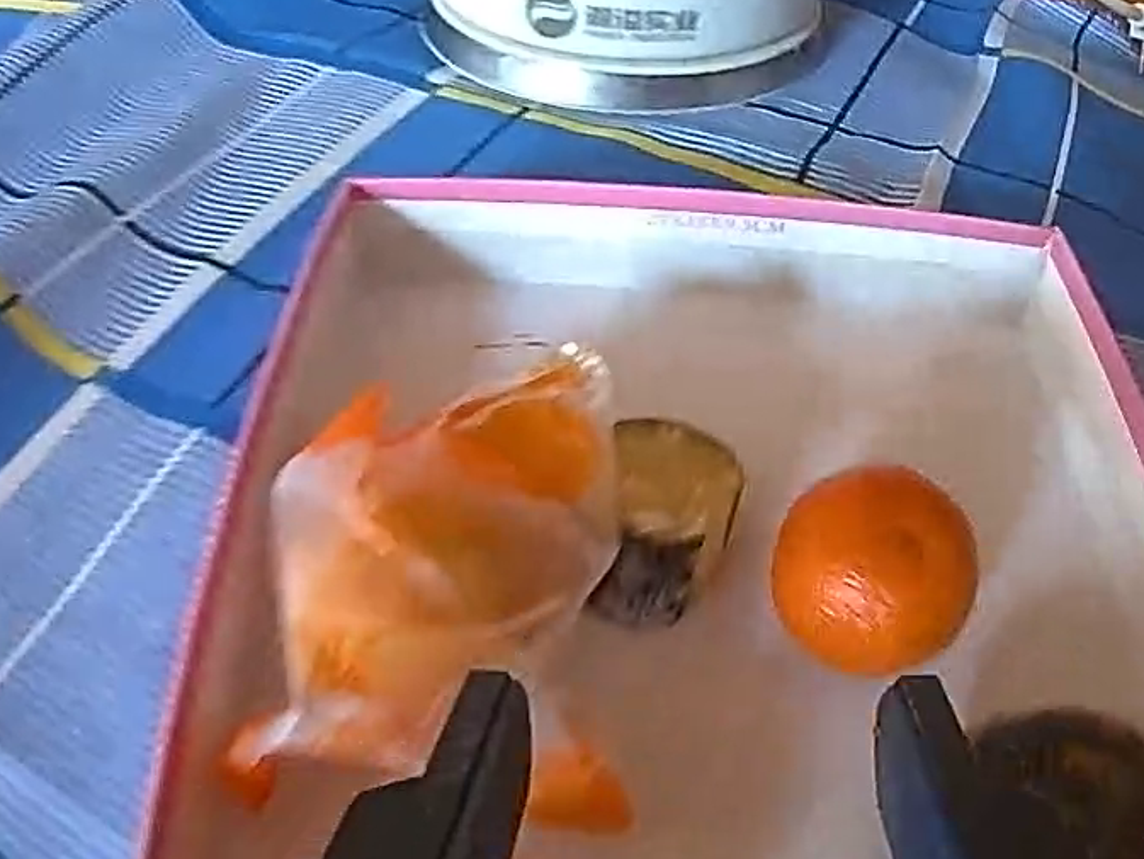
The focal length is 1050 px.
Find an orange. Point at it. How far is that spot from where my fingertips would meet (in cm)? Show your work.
Where the fingertips would meet: pixel (694, 698), depth ≈ 13.1 cm
Orange: pixel (871, 557), depth ≈ 18.1 cm
Forward = object depth − fingertip depth = 18.1 − 13.1 = 5.0 cm
Right of the fingertips ≈ 3.1 cm
Down from the fingertips ≈ -1.2 cm
Straight-line distance = √(forward² + right² + down²) = √(5.0² + 3.1² + (-1.2)²) = 6.0 cm
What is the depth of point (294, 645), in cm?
14.4
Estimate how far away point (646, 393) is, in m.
0.245
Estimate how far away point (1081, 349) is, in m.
0.242
